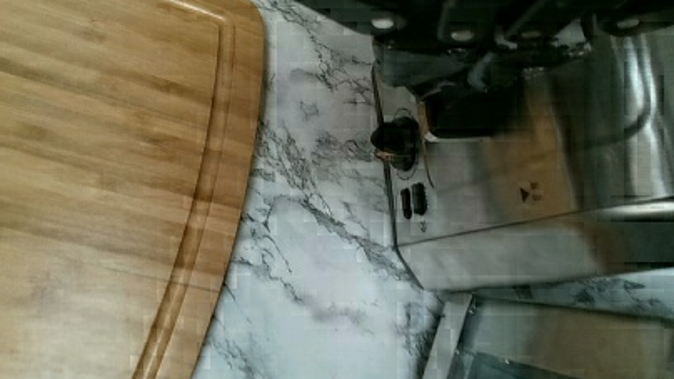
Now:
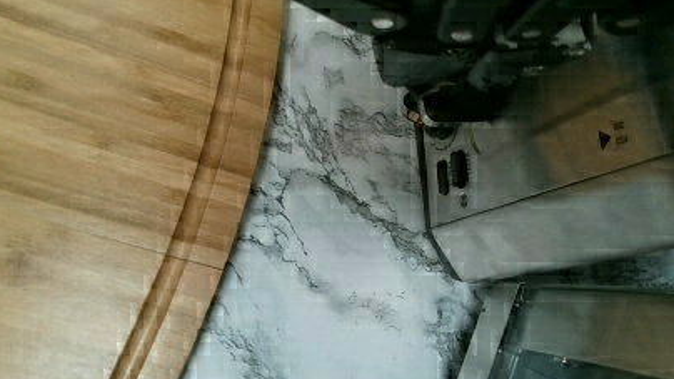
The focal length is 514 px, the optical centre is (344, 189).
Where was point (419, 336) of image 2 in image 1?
[391, 337]
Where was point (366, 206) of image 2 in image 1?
[341, 225]
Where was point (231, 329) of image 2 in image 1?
[227, 342]
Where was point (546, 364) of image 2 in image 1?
[494, 364]
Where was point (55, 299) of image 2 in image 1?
[75, 325]
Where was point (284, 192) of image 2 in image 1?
[269, 217]
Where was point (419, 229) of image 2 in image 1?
[389, 243]
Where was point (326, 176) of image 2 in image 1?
[305, 200]
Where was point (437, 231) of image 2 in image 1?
[402, 249]
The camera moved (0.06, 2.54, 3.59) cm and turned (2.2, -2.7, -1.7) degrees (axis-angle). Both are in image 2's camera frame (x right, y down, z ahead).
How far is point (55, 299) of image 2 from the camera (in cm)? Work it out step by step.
Match in image 1: (75, 325)
Lens distortion: small
With the camera's turn undone = (75, 325) rotated by (-2.2, 2.7, 1.7) degrees = (98, 335)
Parallax in x = 98 − 55 = 43 px
Pixels from centre = 98 − 344 = -246 px
Depth = (focal length × move right − pixels from centre × move ahead) / parallax = (514 × 0.06 − (-246) × 3.59) / 43 = (30.84 − (-883.14)) / 43 = 913.98 / 43 = 21.3 cm
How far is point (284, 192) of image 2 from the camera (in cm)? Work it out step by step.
Match in image 1: (269, 217)
Lens distortion: small
With the camera's turn undone = (269, 217) rotated by (-2.2, 2.7, 1.7) degrees = (292, 235)
Parallax in y = 235 − 192 = 43 px
Pixels from centre = 235 − 189 = 46 px
Depth = (focal length × move down − pixels from centre × move ahead) / parallax = (514 × 2.54 − 46 × 3.59) / 43 = (1305.56 − 165.14) / 43 = 1140.42 / 43 = 26.5 cm
